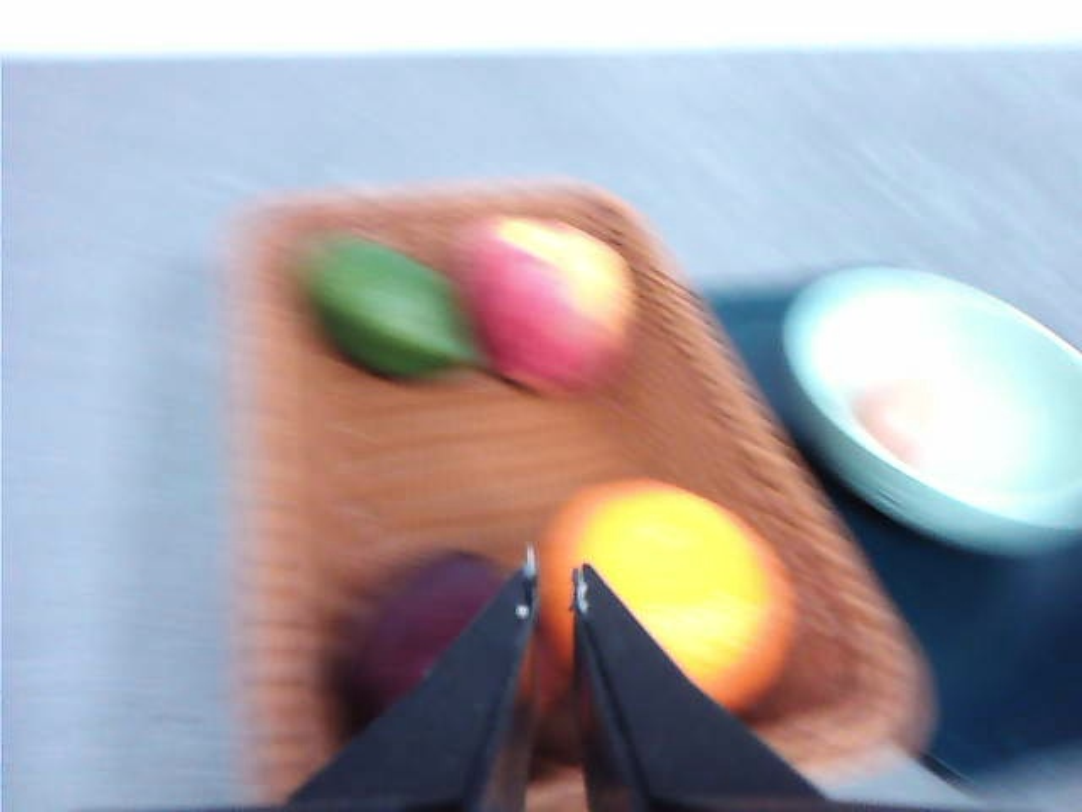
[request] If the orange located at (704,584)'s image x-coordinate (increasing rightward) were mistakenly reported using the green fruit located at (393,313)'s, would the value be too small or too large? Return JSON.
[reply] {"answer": "too small"}
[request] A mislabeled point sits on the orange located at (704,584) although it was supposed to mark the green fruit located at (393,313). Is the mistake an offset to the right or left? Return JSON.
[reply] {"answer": "right"}
